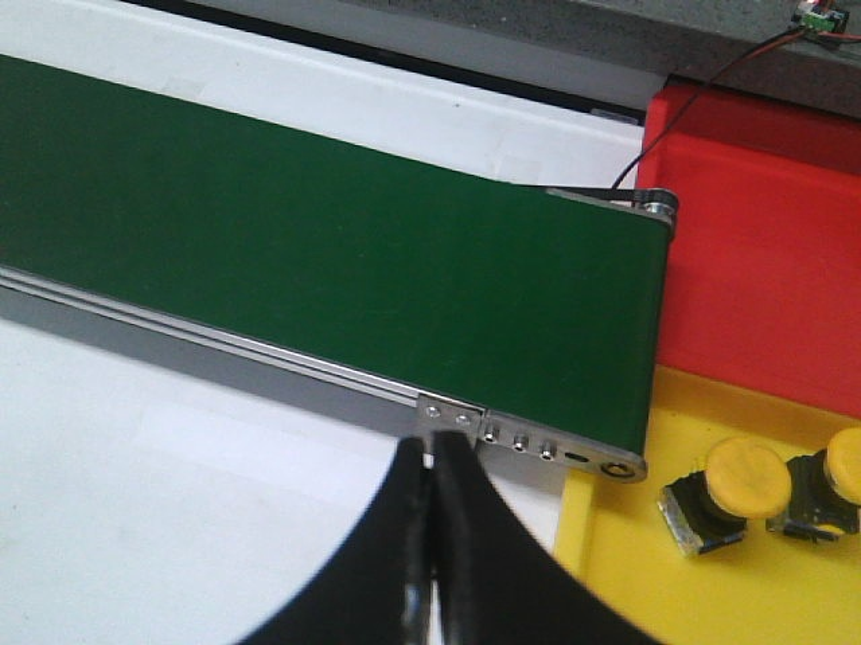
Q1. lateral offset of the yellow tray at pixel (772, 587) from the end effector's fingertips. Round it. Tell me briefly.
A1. Probably 18 cm to the right.

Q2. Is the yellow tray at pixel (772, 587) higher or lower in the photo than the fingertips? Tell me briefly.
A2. In the photo, the yellow tray at pixel (772, 587) appears lower than the fingertips.

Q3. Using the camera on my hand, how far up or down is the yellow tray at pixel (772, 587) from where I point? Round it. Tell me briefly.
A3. Moving 19 cm down aligns it.

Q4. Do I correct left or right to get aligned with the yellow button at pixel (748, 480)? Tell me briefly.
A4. I'm going with right.

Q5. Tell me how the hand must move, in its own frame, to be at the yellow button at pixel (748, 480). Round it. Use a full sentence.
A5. Move 14 cm to the right, 11 cm down and 16 cm forward.

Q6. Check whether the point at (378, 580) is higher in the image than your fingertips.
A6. No.

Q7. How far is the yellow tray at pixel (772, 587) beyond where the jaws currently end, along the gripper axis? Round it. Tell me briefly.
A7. 18 cm ahead.

